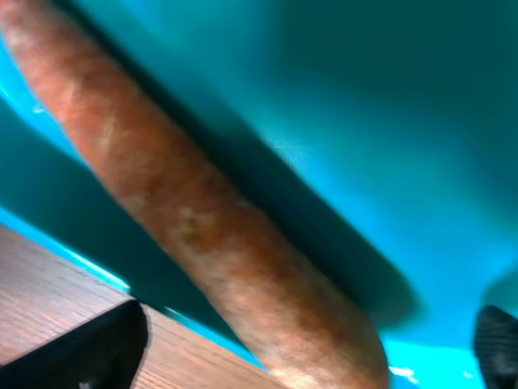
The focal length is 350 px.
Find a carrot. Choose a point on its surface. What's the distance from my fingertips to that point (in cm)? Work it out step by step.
Where the fingertips would meet: pixel (308, 319), depth: about 9.5 cm
Carrot: pixel (304, 330), depth: about 7.7 cm
Ahead = object depth - fingertip depth = 7.7 - 9.5 = -1.8 cm
Right of the fingertips: about -0.1 cm
Down from the fingertips: about -0.4 cm
Straight-line distance = sqrt(ahead^2 + right^2 + down^2) = sqrt((-1.8)^2 + (-0.1)^2 + (-0.4)^2) = 1.8 cm
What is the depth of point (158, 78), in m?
0.072
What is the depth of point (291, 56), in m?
0.067
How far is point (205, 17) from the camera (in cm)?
6.4
